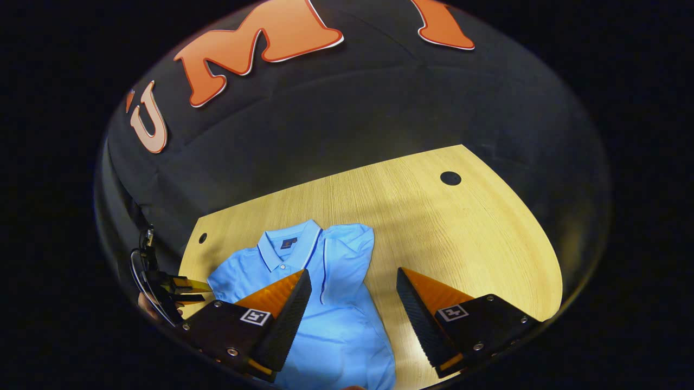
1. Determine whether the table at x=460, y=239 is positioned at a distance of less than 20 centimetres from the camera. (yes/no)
No.
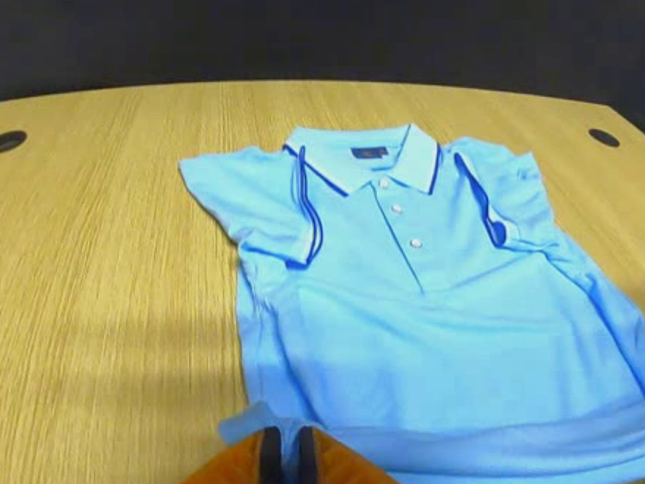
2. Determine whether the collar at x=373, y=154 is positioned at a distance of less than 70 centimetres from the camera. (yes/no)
Yes.
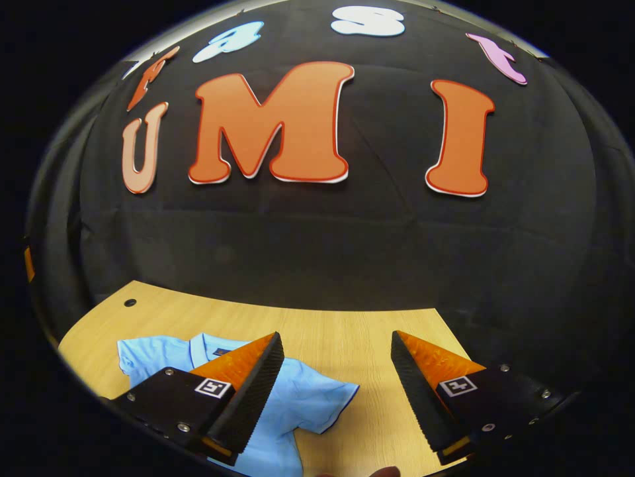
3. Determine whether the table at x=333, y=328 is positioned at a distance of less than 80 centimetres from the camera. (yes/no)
Yes.
